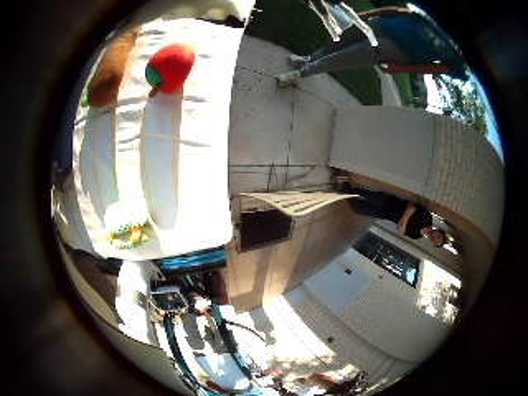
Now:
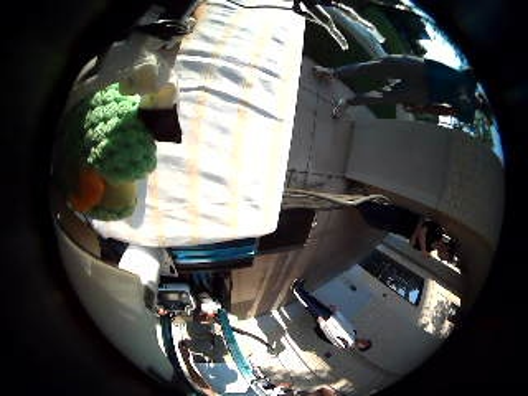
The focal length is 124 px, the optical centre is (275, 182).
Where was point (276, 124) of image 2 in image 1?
[206, 151]
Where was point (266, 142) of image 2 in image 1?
[200, 170]
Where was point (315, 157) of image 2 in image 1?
[296, 149]
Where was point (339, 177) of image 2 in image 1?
[322, 166]
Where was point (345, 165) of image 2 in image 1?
[328, 154]
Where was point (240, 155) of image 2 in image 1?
[179, 187]
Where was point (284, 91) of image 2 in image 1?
[212, 114]
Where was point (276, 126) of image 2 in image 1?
[206, 152]
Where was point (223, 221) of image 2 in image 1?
[182, 239]
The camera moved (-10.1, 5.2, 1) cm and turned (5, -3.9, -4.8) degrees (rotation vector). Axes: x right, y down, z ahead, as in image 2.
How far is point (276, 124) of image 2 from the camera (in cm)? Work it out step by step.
In image 1: (206, 151)
Lens distortion: too large to triangulate
Depth by eye ≈ 19.9 cm
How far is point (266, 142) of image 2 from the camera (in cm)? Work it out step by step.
In image 1: (200, 170)
Lens distortion: too large to triangulate
Depth by eye ≈ 19.9 cm
